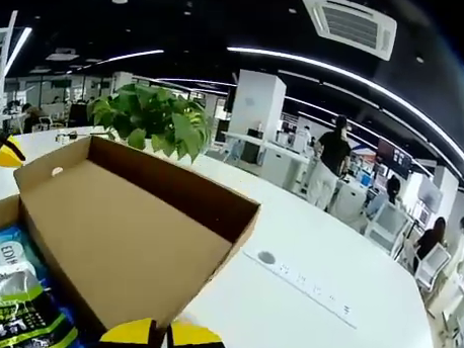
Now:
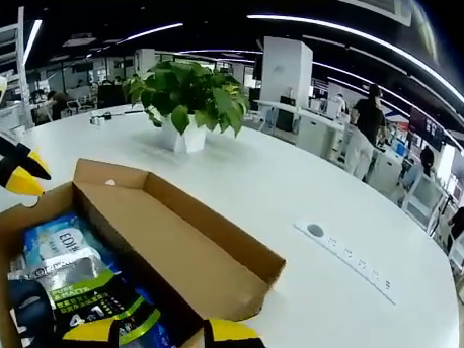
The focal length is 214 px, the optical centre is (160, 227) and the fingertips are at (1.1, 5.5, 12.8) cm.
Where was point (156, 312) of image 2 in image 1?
[74, 331]
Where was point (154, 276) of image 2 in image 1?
[76, 296]
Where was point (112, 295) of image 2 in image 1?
[38, 311]
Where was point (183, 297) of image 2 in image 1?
[99, 318]
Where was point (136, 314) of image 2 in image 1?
[55, 331]
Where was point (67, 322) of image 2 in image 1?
out of view
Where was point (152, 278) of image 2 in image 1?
[74, 298]
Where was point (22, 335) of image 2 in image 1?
out of view
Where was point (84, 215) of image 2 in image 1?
[26, 229]
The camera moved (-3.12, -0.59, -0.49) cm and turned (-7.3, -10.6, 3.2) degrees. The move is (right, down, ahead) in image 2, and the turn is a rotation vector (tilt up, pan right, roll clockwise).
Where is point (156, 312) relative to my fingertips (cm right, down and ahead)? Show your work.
Match in image 1: (74, 331)
Lens distortion: too large to triangulate
Estimated depth ≈ 16.9 cm
Right of the camera ≈ -0.3 cm
Down from the camera ≈ 7.2 cm
From the fingertips = (right, down, depth) − fingertips = (-0.3, 7.2, 16.9) − (1.1, 5.5, 12.8) = (-1.4, 1.7, 4.1) cm
Between the fingers? no
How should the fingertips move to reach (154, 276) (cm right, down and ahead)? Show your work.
Match in image 1: (76, 296)
Lens distortion: too large to triangulate
Estimated depth ≈ 19.0 cm
Right of the camera ≈ -0.5 cm
Down from the camera ≈ 4.5 cm
From the fingertips = (right, down, depth) − fingertips = (-0.5, 4.5, 19.0) − (1.1, 5.5, 12.8) = (-1.6, -1.0, 6.2) cm
Between the fingers? no
